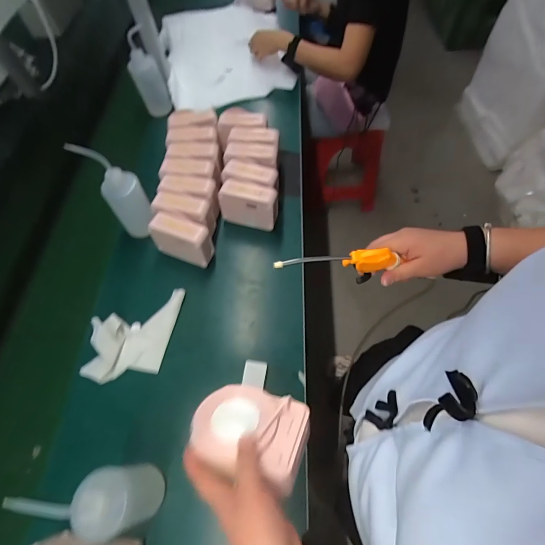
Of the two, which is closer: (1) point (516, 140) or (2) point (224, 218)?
(2) point (224, 218)

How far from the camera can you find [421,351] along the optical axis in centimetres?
33.9

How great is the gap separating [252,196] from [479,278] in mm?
437

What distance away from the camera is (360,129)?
1220mm

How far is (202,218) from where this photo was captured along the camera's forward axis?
26.50 inches

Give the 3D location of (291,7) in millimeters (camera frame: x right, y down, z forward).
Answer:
(66, -933, 1140)

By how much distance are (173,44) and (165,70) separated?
1.021ft

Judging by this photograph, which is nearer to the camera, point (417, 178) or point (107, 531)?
point (107, 531)

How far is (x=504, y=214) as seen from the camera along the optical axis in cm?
163.6

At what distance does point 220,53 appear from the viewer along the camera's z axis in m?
1.147

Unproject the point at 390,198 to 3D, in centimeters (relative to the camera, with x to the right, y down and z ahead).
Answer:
(59.2, -37.2, 162.1)

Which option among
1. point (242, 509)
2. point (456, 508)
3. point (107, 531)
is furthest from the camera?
point (107, 531)

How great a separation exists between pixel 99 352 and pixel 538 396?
0.655m

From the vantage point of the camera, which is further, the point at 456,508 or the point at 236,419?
the point at 236,419

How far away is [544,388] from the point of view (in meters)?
0.185

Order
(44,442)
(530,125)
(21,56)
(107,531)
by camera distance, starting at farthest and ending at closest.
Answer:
(530,125) → (21,56) → (44,442) → (107,531)

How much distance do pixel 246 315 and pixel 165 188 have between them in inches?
12.95

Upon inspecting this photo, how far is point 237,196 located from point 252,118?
245 millimetres

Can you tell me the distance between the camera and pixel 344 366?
1.210 m

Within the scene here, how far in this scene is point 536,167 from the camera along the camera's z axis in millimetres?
1235

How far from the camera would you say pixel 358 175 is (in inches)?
60.79

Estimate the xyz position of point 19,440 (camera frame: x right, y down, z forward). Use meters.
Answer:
(-0.462, 0.306, 0.590)

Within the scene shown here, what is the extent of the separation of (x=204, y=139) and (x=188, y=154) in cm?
6.1
